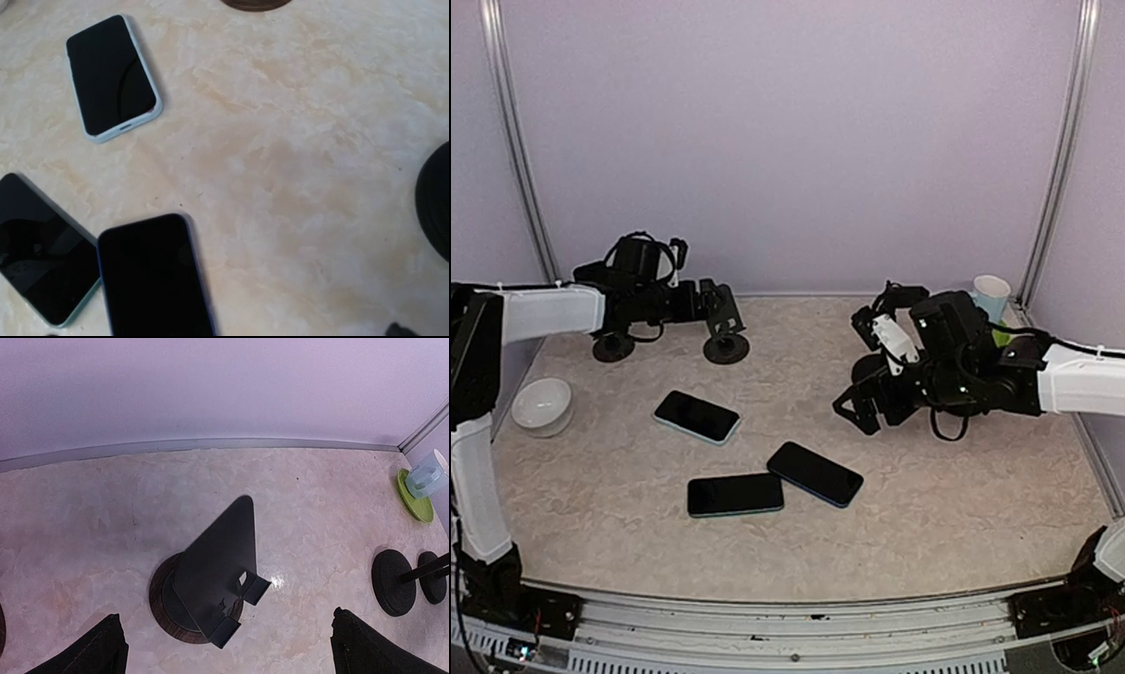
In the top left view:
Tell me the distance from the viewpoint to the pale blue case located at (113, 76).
That's 33.0 cm.
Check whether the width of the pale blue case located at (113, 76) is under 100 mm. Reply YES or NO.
YES.
